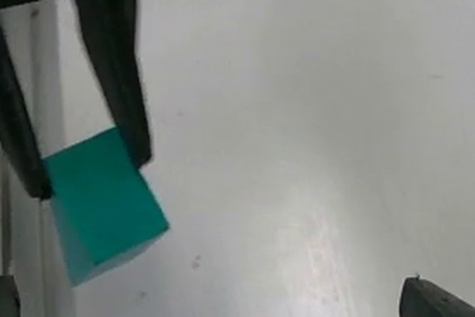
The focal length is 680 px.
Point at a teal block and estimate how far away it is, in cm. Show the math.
Pixel: (107, 212)
Endpoints: (70, 146), (123, 260)
Apparent size = √((123 - 70)² + (260 - 146)²) = 126 px
Real size ≈ 3.5 cm
Distance = focal length · real size / apparent size = 680 · 3.5 / 126 = 18.9 cm
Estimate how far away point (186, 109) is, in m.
0.493
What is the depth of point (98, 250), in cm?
18.5
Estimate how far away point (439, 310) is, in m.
0.123
